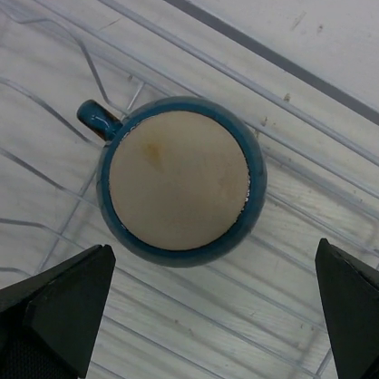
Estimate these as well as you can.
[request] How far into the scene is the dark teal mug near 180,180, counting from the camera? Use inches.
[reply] I'd estimate 6.1in.
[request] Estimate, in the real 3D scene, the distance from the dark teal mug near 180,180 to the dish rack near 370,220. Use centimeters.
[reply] Around 15.0cm.
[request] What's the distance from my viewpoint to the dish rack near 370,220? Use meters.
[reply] Around 0.244m.
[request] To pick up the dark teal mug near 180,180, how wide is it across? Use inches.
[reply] Best guess: 3.0in.
